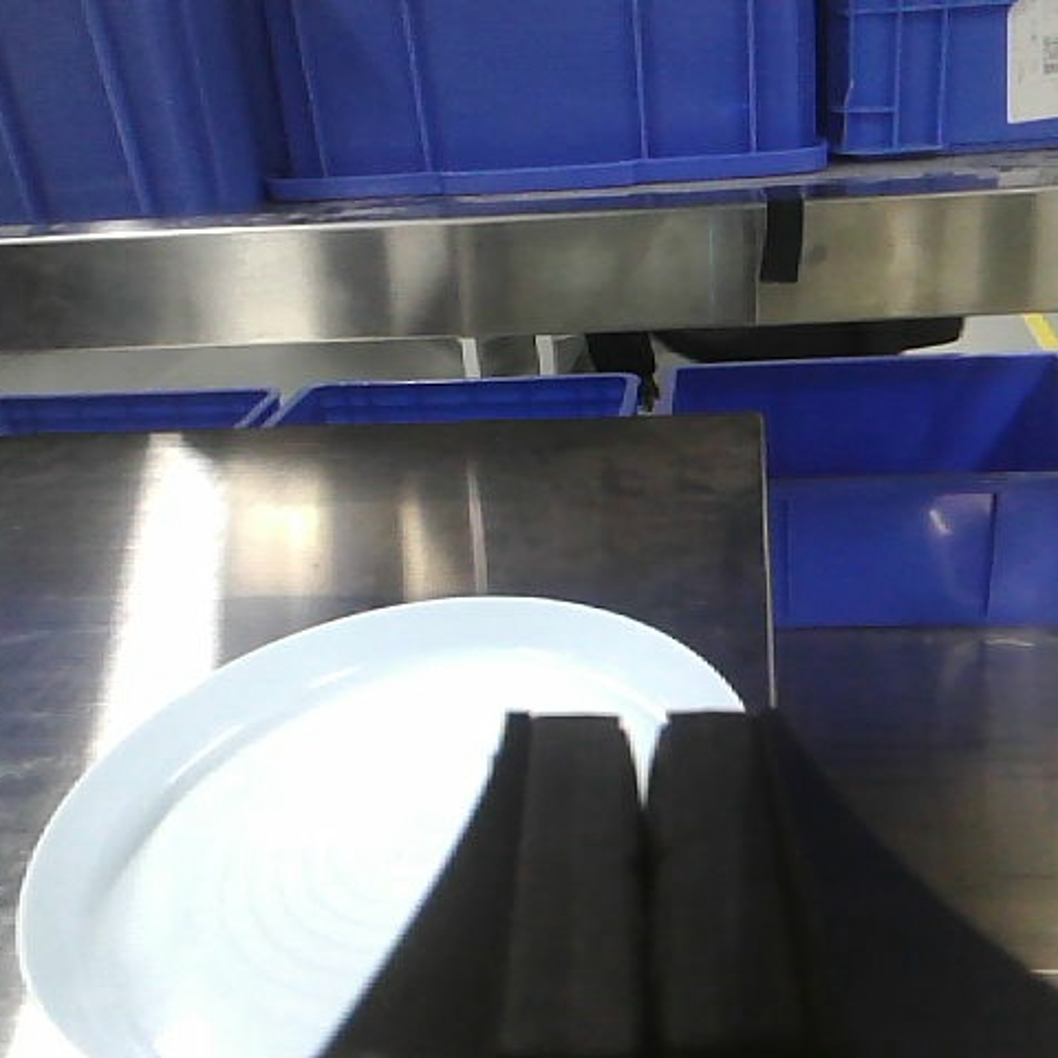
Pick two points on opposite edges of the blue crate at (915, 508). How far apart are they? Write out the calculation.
Actual span ≈ 29.1 cm
Opposite edges: (913, 355), (918, 624)
Span in the image = √((918 − 913)² + (624 − 355)²) = 269 px
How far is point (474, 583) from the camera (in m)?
0.423
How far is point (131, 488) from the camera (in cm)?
53.3
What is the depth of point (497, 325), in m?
0.548
